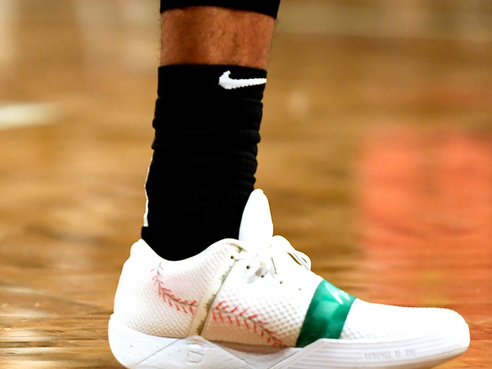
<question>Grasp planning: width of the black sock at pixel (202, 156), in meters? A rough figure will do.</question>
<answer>0.1</answer>
